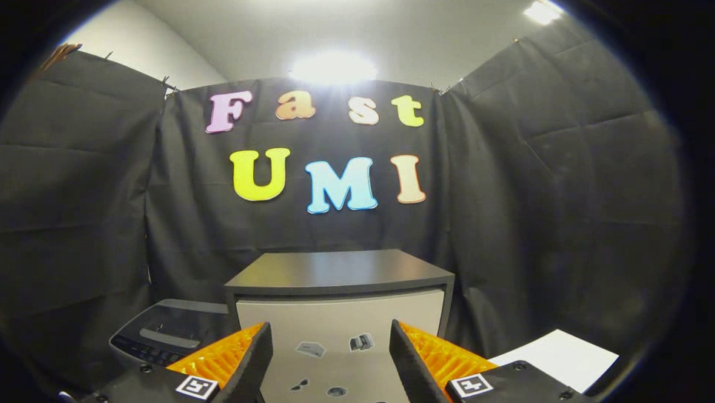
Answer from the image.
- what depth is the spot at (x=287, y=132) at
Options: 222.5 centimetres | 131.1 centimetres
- 131.1 centimetres
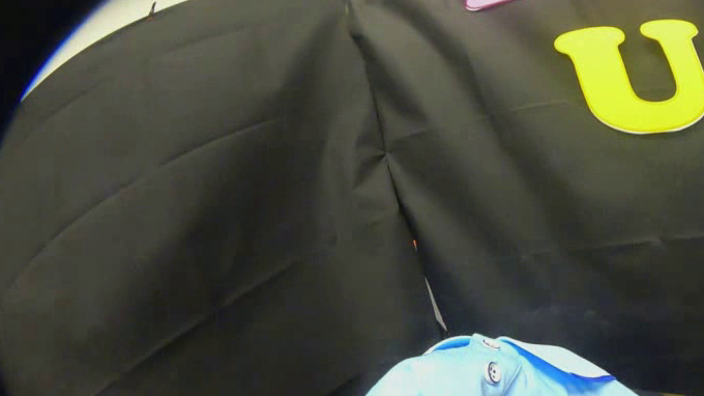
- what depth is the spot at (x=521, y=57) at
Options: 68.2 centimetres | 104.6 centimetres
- 68.2 centimetres
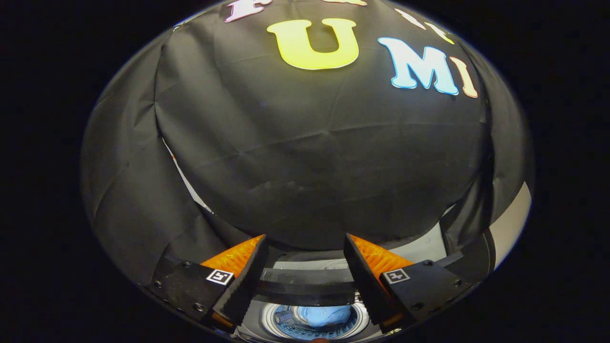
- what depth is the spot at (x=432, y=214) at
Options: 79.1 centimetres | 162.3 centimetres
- 79.1 centimetres
